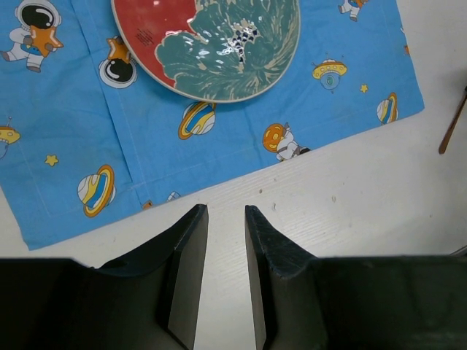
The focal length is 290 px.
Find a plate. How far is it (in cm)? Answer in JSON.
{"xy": [220, 51], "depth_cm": 33.9}
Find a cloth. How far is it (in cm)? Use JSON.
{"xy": [101, 145], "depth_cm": 30.9}
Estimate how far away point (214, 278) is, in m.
0.35
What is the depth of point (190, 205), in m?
0.34
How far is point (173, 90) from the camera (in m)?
0.31
